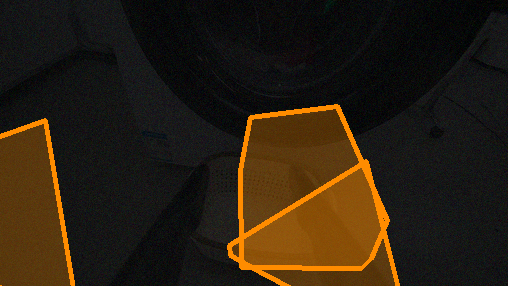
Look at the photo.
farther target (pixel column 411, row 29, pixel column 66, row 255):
Pixel column 66, row 255.
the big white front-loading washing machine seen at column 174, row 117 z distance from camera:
47.0 cm.
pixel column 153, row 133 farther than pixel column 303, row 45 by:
11.2 cm.
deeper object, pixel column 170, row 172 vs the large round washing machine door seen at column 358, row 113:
Pixel column 170, row 172.
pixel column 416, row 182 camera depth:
73.3 cm.
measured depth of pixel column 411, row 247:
53.2 cm.
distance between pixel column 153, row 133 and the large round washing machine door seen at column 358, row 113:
47.4 cm.
